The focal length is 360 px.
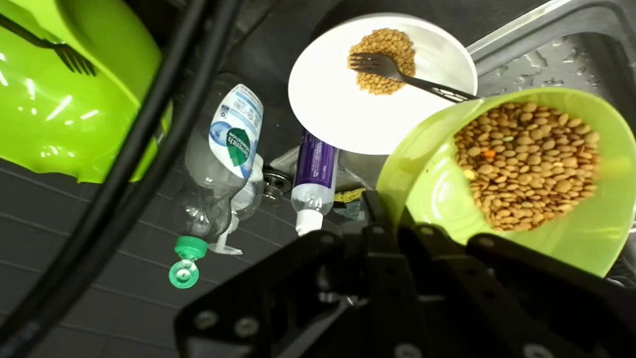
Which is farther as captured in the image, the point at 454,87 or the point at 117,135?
the point at 454,87

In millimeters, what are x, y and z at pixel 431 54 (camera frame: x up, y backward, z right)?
(123, -359, 111)

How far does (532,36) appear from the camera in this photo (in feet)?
1.165

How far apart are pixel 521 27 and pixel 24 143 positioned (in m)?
0.459

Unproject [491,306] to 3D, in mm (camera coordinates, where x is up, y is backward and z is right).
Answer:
(-29, -84, 40)

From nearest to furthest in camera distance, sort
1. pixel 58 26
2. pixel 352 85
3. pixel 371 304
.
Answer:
1. pixel 371 304
2. pixel 58 26
3. pixel 352 85

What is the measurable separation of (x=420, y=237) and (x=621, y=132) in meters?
0.115

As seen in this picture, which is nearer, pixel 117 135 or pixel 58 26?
pixel 58 26

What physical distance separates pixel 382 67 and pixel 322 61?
66 mm

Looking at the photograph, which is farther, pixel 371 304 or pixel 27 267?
pixel 27 267

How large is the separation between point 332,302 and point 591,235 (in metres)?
0.147

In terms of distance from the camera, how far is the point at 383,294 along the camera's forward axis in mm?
88

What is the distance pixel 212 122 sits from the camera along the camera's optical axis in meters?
0.412

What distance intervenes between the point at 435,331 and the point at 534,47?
1.242 feet

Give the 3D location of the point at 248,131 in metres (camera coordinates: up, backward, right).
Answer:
(0.058, -0.442, -0.085)

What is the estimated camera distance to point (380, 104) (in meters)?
0.436

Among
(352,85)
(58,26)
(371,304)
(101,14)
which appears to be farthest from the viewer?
(352,85)

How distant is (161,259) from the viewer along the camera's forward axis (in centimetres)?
53.0

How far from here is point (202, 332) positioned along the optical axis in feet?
0.264

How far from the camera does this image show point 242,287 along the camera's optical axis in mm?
95

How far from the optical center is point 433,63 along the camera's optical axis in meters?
0.366

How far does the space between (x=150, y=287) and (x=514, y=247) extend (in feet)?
1.663

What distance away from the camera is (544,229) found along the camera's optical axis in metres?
0.200
